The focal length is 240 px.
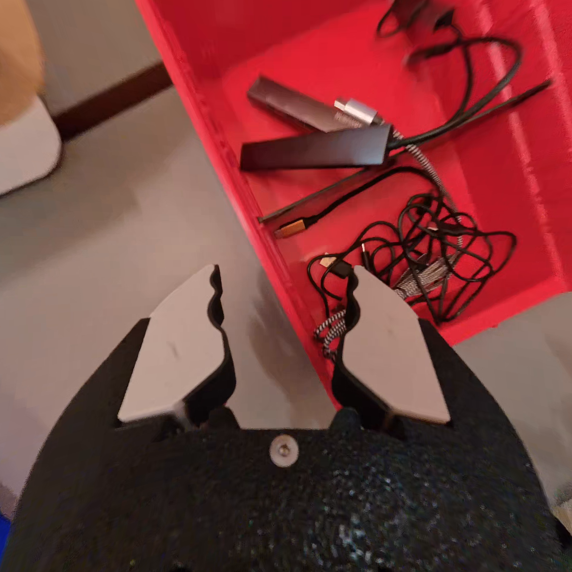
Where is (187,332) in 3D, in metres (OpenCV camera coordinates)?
(-0.034, 0.016, 0.082)

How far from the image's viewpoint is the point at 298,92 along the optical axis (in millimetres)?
185

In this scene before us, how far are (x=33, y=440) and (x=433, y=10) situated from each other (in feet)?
1.610

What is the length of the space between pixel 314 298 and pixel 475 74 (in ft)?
0.684

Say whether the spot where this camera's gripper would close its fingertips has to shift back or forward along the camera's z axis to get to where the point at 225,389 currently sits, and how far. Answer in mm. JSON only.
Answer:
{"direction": "back", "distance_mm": 71}

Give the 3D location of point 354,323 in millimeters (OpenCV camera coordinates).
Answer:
(27, 15, 95)

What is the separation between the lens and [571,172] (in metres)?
0.156

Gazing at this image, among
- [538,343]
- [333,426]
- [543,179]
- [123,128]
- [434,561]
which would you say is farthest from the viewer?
[538,343]

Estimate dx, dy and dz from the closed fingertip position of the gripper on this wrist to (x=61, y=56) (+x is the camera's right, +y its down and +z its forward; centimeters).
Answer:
(-17.7, -17.1, 4.7)

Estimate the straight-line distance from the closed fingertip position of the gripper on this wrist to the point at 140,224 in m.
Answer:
0.150

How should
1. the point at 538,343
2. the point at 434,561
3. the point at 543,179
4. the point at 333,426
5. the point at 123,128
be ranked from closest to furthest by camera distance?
the point at 434,561 < the point at 333,426 < the point at 543,179 < the point at 123,128 < the point at 538,343

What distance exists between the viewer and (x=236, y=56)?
190 mm

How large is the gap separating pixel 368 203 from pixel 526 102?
4.50 inches

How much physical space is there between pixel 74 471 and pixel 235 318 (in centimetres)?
17.8

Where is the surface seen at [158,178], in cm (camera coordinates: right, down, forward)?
(-11.0, -9.3, 20.7)

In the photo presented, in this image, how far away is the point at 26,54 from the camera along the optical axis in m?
0.106

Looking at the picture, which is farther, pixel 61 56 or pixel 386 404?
pixel 61 56

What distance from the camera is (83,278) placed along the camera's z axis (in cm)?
21.2

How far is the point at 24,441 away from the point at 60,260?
17.7 centimetres

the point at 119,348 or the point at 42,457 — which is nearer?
the point at 42,457

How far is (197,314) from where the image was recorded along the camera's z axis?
90 mm

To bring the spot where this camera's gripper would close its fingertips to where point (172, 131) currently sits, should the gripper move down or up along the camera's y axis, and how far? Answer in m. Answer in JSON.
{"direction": "up", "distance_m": 0.120}

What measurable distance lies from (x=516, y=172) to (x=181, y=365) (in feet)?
0.855

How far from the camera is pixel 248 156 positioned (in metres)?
0.192

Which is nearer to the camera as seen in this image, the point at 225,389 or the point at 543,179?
the point at 225,389

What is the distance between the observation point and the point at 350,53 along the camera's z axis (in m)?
0.203

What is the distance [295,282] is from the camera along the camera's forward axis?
223 mm
